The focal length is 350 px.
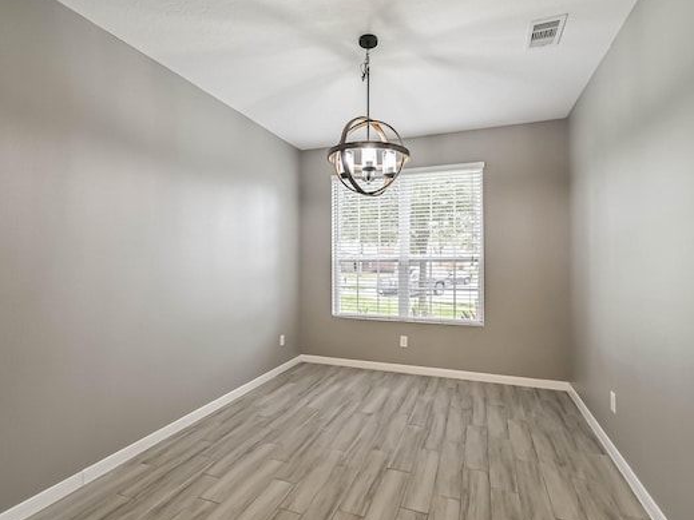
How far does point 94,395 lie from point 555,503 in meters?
2.82

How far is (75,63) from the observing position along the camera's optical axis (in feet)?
7.10

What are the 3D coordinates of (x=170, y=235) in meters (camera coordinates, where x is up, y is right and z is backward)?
(0.19, -1.39, -2.83)

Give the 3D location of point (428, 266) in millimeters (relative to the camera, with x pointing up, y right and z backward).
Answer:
(-75, 978, -4089)

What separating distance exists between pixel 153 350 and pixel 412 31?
2.89 m

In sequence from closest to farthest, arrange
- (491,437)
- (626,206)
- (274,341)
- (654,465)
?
1. (654,465)
2. (626,206)
3. (491,437)
4. (274,341)

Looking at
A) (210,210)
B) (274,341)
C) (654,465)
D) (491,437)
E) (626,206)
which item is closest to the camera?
(654,465)

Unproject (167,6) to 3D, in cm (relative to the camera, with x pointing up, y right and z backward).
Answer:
(150, -105, -208)

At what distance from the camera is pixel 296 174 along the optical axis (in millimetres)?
4635

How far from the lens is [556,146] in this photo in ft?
11.8

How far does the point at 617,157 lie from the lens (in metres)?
2.26

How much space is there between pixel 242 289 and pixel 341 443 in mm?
1792

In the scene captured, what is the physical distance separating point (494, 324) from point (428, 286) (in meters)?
0.82

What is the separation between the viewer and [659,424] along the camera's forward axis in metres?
1.72

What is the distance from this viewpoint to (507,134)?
12.3 ft

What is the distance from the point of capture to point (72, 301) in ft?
7.09

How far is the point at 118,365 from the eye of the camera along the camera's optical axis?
243 cm

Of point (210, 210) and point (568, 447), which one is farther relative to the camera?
point (210, 210)

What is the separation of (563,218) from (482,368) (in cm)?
183

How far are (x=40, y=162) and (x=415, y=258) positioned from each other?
3.34m

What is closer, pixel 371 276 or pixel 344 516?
pixel 344 516

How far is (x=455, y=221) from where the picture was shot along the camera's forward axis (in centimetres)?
396

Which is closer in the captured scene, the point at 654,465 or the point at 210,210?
the point at 654,465
